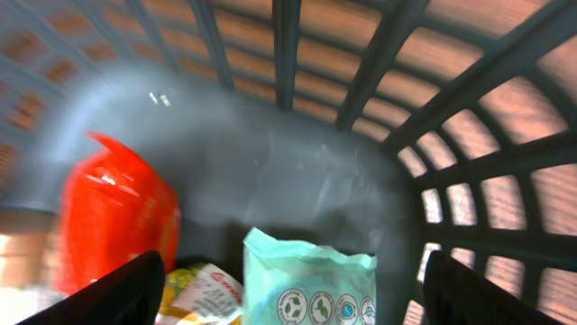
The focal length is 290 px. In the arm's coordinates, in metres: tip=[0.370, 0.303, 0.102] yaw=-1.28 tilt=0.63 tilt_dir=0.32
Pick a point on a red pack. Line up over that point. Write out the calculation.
Red pack: at (121, 213)
Going straight down, the gripper lands at: (290, 242)
Error right in the picture ≈ -0.071 m
Error up in the picture ≈ 0.017 m
Picture right, in the arm's axes = (cos(yaw), sin(yaw)) = (cos(-1.28), sin(-1.28)) = (0.287, -0.958)
Picture up, in the arm's axes = (-sin(yaw), cos(yaw)) = (0.958, 0.287)
Move = error right × picture right + error up × picture up = -0.071 × (0.287, -0.958) + 0.017 × (0.958, 0.287) = (-0.004, 0.073) m
New position = tip + move = (0.370, 0.303) + (-0.004, 0.073) = (0.366, 0.376) m
Distance to move = √((-0.004)² + 0.073²) = 0.073 m
Lined up before moving (within 0.02 m)? 0.073 ≥ 0.02, so no
